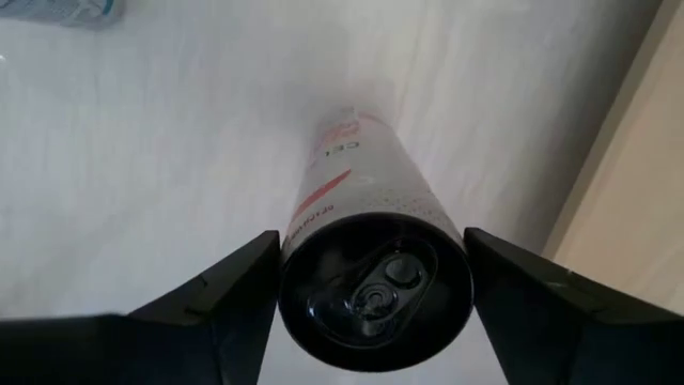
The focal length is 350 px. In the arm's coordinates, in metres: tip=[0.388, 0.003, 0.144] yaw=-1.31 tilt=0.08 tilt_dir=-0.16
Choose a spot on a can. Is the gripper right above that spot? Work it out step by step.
Can: pixel (376, 294)
Where the gripper would land: (375, 250)
Error right in the picture ≈ -0.001 m
Error up in the picture ≈ -0.005 m
Picture right, in the arm's axes = (cos(yaw), sin(yaw)) = (cos(-1.31), sin(-1.31)) = (0.258, -0.966)
Picture up, in the arm's axes = (-sin(yaw), cos(yaw)) = (0.966, 0.258)
Move = error right × picture right + error up × picture up = -0.001 × (0.258, -0.966) + (-0.005) × (0.966, 0.258) = (-0.005, 0.000) m
Goal = tip + move = (0.388, 0.003) + (-0.005, 0.000) = (0.383, 0.003) m
Distance to move = √((-0.005)² + 0.000²) = 0.005 m
Lined up (within 0.02 m)? 0.005 < 0.02, so yes
